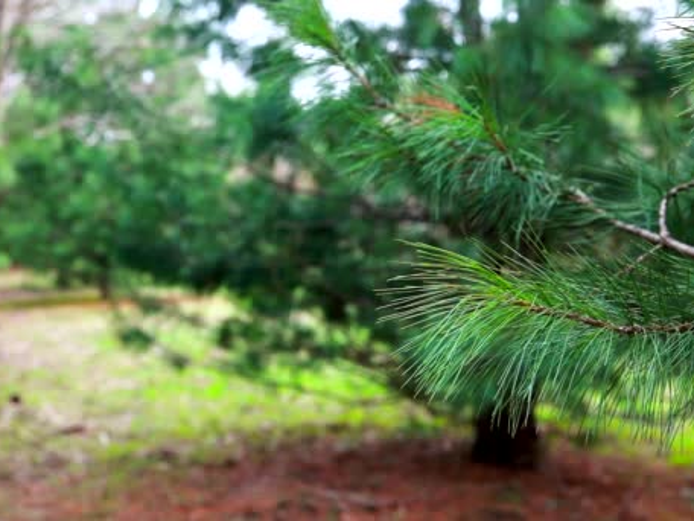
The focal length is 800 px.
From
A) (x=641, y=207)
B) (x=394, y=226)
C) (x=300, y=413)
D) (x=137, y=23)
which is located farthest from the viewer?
(x=137, y=23)

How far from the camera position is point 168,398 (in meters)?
7.55

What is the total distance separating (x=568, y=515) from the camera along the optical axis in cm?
405

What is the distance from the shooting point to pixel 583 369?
136cm

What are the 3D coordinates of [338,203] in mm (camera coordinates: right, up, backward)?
(-47, 315, -4403)

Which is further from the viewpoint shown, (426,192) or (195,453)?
(195,453)

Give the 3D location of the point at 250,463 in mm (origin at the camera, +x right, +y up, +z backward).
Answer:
(-635, -1333, -5207)

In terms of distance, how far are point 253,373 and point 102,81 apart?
2.12 metres

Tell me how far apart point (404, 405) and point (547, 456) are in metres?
1.25

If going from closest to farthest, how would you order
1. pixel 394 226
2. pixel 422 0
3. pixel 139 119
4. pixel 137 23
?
1. pixel 422 0
2. pixel 394 226
3. pixel 139 119
4. pixel 137 23

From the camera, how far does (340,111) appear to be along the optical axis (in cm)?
215

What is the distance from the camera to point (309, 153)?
434 cm

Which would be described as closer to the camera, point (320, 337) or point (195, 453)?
point (320, 337)

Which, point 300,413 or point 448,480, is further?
point 300,413

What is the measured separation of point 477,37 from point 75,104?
10.6 feet

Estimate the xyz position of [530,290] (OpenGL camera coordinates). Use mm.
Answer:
(315, -51, -1394)

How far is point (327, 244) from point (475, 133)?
2.65m

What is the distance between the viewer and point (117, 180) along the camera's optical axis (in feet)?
16.5

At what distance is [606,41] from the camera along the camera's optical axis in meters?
4.26

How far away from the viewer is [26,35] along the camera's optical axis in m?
8.57

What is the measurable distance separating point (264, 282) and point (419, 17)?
1.68 meters

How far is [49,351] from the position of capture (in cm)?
986

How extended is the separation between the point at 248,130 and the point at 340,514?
2021 millimetres
